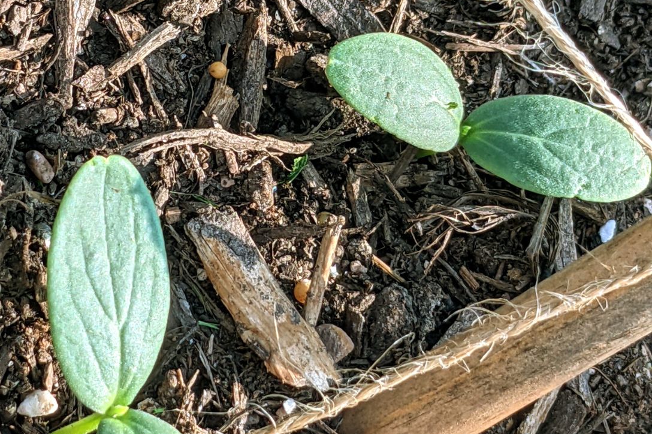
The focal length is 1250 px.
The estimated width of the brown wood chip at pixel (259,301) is 8 millimetres.
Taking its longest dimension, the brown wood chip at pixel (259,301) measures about 30 millimetres.
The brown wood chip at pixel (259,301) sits 181 millimetres from the camera.
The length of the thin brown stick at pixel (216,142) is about 28 millimetres.
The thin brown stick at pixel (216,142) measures 3 millimetres across.
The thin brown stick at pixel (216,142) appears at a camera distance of 185 millimetres.
